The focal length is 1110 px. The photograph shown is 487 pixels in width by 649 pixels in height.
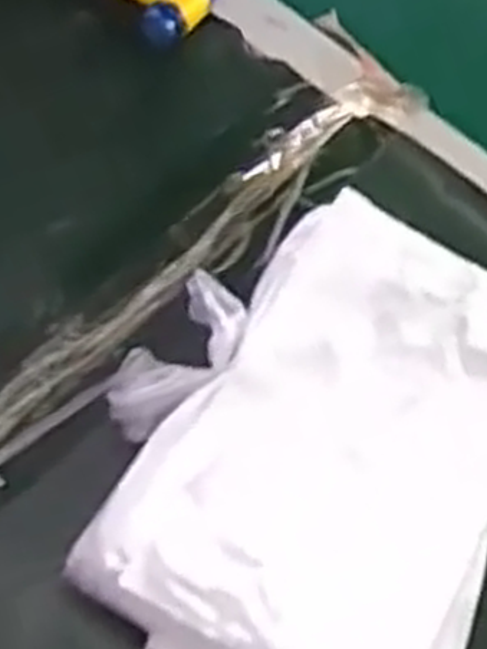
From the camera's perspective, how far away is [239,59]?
2.273 feet

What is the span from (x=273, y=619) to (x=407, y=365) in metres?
0.139

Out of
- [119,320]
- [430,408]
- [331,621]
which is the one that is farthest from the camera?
[119,320]

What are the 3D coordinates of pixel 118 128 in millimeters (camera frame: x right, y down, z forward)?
(-73, -112, 660)

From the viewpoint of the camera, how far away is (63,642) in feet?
1.712

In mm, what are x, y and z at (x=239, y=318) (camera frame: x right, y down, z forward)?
(-2, -3, 540)

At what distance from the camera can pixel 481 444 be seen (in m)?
0.526

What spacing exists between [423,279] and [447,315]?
2.1 centimetres

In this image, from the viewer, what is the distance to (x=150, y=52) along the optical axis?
67.7cm

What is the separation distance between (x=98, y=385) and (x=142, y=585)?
0.408 ft

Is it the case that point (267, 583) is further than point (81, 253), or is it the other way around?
point (81, 253)

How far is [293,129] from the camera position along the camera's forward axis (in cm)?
67.4

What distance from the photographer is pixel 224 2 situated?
28.18 inches

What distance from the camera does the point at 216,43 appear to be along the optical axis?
69.4cm

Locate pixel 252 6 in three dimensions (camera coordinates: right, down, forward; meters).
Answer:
(0.004, -0.196, 0.728)

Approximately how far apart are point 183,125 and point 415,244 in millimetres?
172

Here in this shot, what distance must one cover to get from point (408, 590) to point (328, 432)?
0.079 metres

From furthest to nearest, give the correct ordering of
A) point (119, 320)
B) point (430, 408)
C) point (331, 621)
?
point (119, 320) > point (430, 408) > point (331, 621)

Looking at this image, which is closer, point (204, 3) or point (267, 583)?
point (267, 583)

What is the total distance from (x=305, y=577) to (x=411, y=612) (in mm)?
49

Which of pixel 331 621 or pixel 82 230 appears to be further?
pixel 82 230

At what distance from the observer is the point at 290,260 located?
0.556m

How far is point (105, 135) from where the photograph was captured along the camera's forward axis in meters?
0.658
